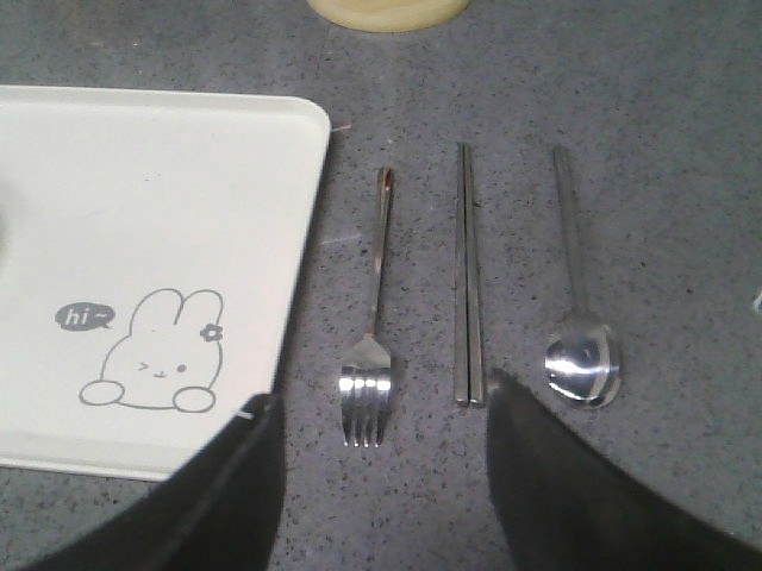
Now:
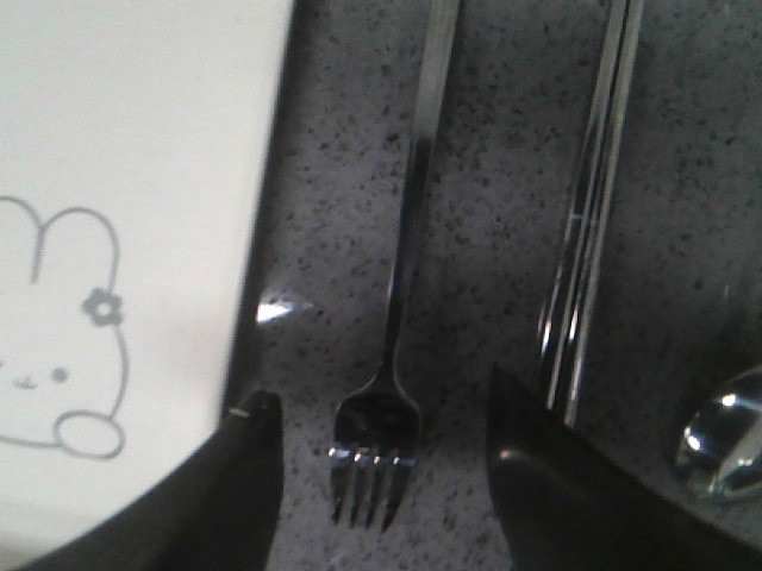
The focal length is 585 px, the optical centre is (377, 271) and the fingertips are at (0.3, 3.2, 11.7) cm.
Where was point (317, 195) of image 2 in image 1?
[327, 276]
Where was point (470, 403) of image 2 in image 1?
[422, 366]
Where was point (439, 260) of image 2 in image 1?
[394, 298]
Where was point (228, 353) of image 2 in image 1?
[280, 345]
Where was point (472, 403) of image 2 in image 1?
[423, 366]
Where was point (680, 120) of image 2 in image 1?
[502, 234]
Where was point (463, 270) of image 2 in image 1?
[408, 302]
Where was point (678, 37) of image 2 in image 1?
[492, 206]
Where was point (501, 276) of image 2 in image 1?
[428, 303]
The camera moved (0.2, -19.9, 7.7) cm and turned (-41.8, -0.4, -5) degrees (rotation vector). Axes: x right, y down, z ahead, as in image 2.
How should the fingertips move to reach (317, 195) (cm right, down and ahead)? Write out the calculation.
Same point in image 1: (327, 276)
Lens distortion: small
Without the rotation = (327, 276) rotated by (41.8, 0.4, 5) degrees = (339, -249)
Parallax in y = -249 - 195 = -444 px
Pixels from centre = -249 - 271 = -520 px
Depth = (focal length * move down - pixels from centre * move ahead) / parallax = (585 * (-19.9) - (-520) * 7.7) / (-444) = (-11641.5 - (-4004)) / (-444) = -7637.5 / (-444) = 17.2 cm
Right of the camera = (x - centre x) * depth / focal length = (317 - 377) * 17.2 / 585 = -1.8 cm
Down from the camera = (y - centre y) * depth / focal length = (195 - 271) * 17.2 / 585 = -2.2 cm
From the fingertips = (right, down, depth) - fingertips = (-1.8, -2.2, 17.2) - (0.3, 3.2, 11.7) = (-2.1, -5.4, 5.5) cm
Would closing now pinch that exact spot? no
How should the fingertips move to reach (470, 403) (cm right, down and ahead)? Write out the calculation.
Same point in image 1: (422, 366)
Lens distortion: small
Without the rotation = (422, 366) rotated by (41.8, 0.4, 5) degrees = (446, -97)
Parallax in y = -97 - 403 = -500 px
Pixels from centre = -97 - 271 = -368 px
Depth = (focal length * move down - pixels from centre * move ahead) / parallax = (585 * (-19.9) - (-368) * 7.7) / (-500) = (-11641.5 - (-2833.6)) / (-500) = -8807.9 / (-500) = 17.6 cm
Right of the camera = (x - centre x) * depth / focal length = (470 - 377) * 17.6 / 585 = 2.8 cm
Down from the camera = (y - centre y) * depth / focal length = (403 - 271) * 17.6 / 585 = 4.0 cm
From the fingertips = (right, down, depth) - fingertips = (2.8, 4.0, 17.6) - (0.3, 3.2, 11.7) = (2.5, 0.8, 5.9) cm
Would closing now pinch that exact spot? no
